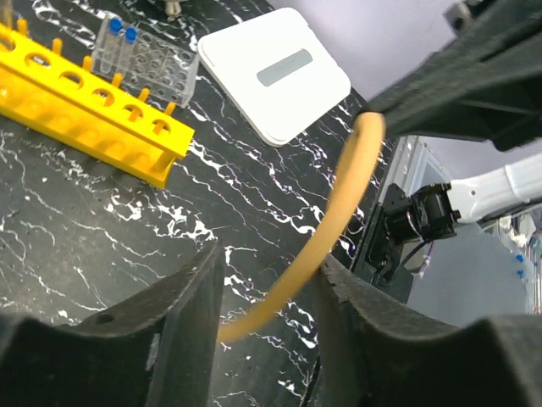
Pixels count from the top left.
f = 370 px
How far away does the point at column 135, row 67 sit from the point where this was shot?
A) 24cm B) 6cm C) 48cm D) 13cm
C
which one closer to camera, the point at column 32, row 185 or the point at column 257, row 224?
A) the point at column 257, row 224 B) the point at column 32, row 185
B
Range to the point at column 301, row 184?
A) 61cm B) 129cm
A
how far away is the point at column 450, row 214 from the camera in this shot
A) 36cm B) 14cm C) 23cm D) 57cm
D
